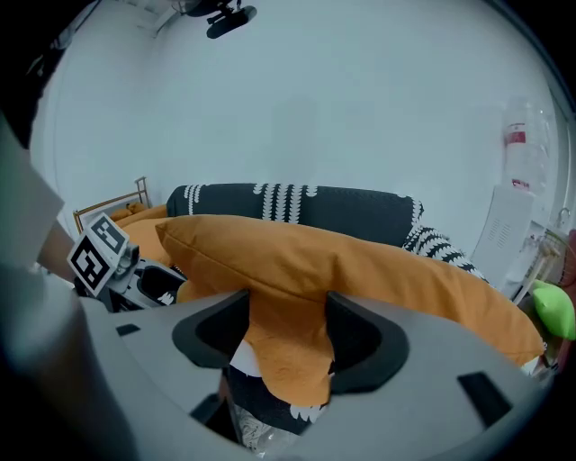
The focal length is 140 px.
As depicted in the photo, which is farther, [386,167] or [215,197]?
[215,197]

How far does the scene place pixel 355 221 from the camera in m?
0.511

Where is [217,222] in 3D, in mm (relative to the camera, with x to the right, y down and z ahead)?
(-68, -5, 120)

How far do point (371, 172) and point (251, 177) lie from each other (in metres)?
0.570

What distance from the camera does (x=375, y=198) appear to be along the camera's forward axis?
0.489 m

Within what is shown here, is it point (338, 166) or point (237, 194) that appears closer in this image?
point (338, 166)

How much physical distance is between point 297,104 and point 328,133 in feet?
0.639

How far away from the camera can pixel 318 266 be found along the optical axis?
9.5 cm

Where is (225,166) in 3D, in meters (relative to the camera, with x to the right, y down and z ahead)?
(-0.365, -0.353, 0.698)

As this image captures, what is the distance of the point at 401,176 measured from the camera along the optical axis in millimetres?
462

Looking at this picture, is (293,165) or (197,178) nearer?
(293,165)

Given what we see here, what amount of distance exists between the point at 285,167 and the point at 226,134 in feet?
1.337

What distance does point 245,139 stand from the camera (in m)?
0.610

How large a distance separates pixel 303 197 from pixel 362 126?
1.288 ft

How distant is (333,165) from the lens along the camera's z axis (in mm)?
541

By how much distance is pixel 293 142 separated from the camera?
55.4 cm

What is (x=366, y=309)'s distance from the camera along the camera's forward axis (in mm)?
60

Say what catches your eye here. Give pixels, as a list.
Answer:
- cushion (360,262)
